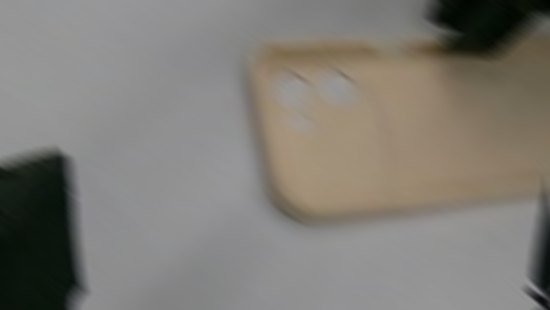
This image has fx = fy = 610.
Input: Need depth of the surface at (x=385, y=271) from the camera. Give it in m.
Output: About 0.240 m.
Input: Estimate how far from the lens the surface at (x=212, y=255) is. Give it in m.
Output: About 0.228 m.
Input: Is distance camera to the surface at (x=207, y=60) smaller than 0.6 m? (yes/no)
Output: Yes.
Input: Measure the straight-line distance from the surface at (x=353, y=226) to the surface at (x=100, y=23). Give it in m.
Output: About 0.138 m.
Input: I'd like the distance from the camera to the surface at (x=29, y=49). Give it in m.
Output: About 0.251 m.
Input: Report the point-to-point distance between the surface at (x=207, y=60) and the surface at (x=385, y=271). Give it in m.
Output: About 0.117 m.
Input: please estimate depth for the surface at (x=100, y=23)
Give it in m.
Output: About 0.265 m.
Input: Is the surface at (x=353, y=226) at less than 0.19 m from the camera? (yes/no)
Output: No.
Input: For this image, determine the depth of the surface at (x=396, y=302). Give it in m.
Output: About 0.235 m.
